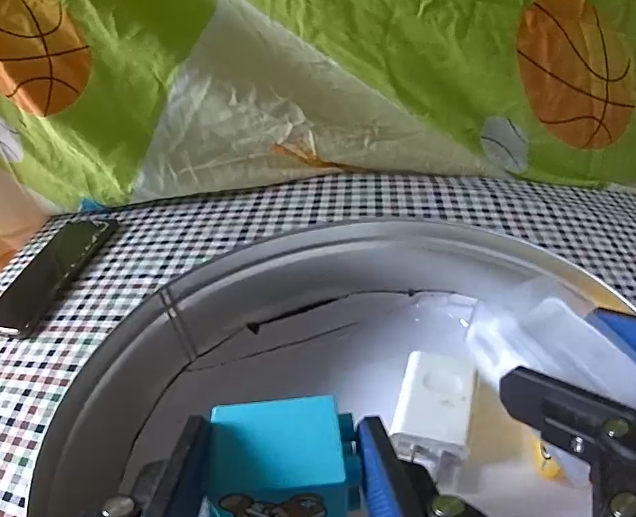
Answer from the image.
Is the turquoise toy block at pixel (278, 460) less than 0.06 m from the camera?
Nope
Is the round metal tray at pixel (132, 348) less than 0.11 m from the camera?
Nope
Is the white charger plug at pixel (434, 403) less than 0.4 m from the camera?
Yep
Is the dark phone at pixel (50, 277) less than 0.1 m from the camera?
Nope
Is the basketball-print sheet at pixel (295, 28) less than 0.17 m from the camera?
Nope
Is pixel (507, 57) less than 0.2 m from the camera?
Nope
